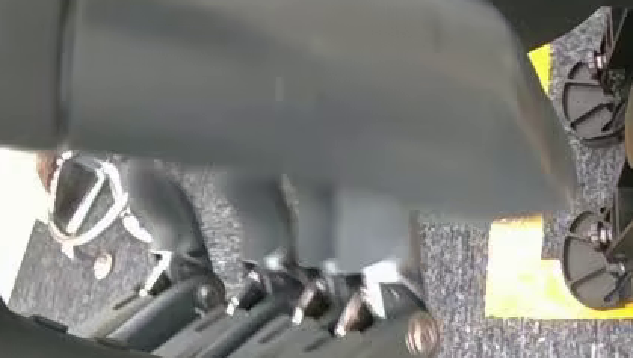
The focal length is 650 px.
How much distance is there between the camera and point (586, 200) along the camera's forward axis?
0.66m

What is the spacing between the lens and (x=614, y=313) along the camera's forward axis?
0.60m

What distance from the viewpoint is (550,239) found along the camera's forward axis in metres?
0.67

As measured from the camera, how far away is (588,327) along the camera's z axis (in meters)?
0.61

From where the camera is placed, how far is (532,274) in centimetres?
67.0

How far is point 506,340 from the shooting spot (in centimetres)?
66.3

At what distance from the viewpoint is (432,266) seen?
0.75 meters

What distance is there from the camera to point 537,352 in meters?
0.64

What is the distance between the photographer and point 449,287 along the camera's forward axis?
73.0 centimetres
